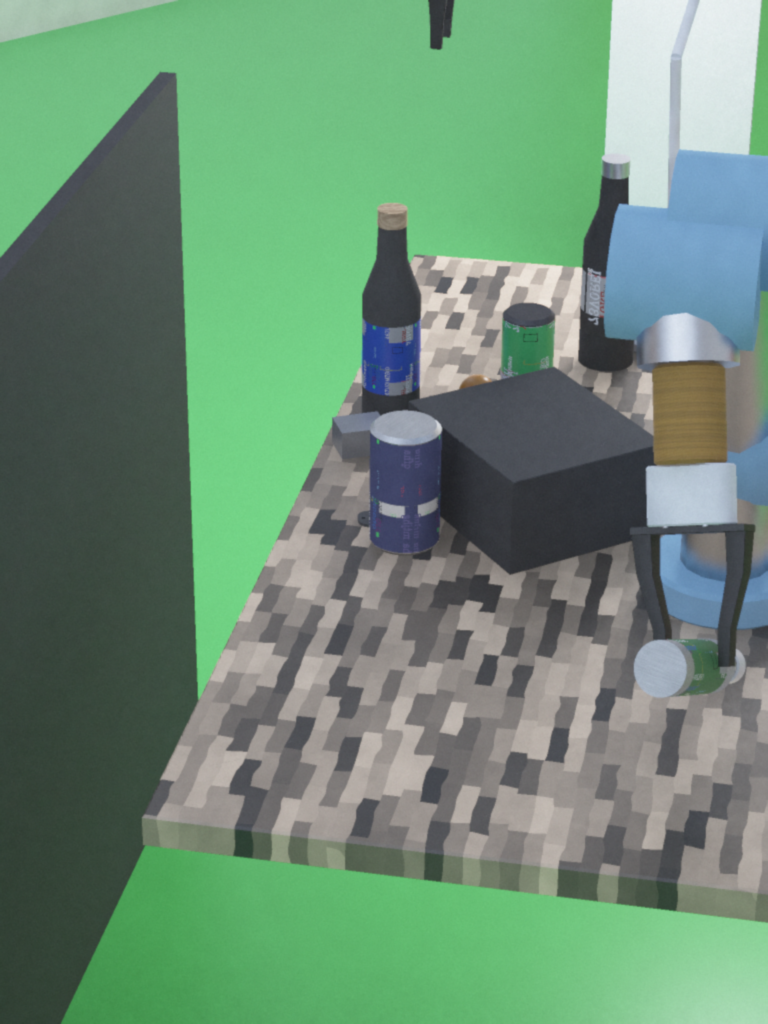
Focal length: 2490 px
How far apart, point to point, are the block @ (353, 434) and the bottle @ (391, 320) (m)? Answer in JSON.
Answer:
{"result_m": 0.12}
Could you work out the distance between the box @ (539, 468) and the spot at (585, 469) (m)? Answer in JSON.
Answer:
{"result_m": 0.04}
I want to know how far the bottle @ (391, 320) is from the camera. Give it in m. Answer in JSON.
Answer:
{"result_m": 2.49}
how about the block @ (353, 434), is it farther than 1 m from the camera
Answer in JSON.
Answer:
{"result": true}
